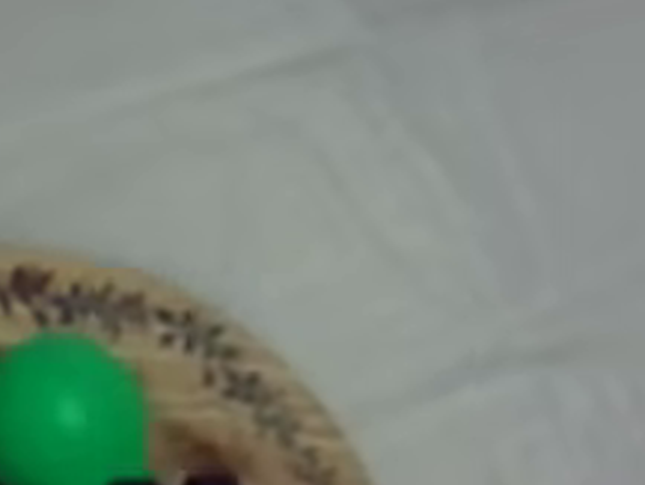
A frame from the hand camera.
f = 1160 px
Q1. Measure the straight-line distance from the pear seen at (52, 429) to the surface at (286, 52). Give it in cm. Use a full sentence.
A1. The direct distance between the pear seen at (52, 429) and the surface at (286, 52) works out to 26.5 cm.

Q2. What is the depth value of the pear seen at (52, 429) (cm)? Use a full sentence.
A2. The range from the camera to the pear seen at (52, 429) is 40.2 cm.

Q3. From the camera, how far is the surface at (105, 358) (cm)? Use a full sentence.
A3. From the viewpoint of this photo, the surface at (105, 358) is 42.3 cm away.

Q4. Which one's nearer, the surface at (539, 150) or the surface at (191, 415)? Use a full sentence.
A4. Comparing the surface at (539, 150) and the surface at (191, 415), the smaller distance from the camera belongs to the surface at (191, 415).

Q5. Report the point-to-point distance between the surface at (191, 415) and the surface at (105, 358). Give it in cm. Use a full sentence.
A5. distance from the surface at (191, 415) to the surface at (105, 358) is roughly 6.9 cm

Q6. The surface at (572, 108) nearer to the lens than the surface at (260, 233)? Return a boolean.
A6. false

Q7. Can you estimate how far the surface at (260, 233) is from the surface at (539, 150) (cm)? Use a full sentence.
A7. The surface at (539, 150) and the surface at (260, 233) are 18.6 cm apart.

